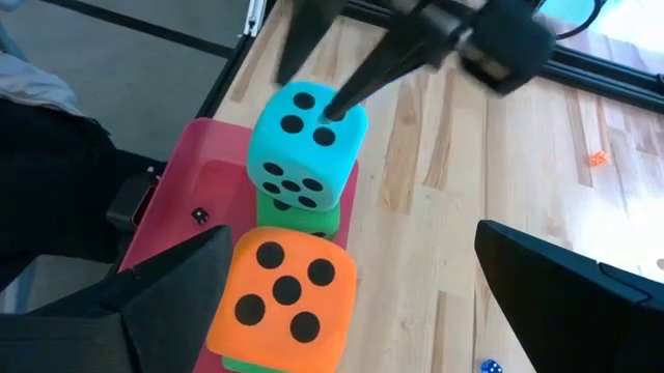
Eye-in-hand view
(1) If this scene were split into depth-ordered layers for compositing, would the layer for the green die @ x=280, y=216 sit above the layer for the orange die @ x=284, y=311?
Solution: no
(2) If the picture loses rows of pixels from its top, does the green die @ x=280, y=216 outlast the orange die @ x=284, y=311?
Solution: no
(3) If a second camera were placed far out along the first camera's view direction, facing back at it, which object would it see as more distant, the green die @ x=280, y=216 or the orange die @ x=284, y=311?
Solution: the orange die
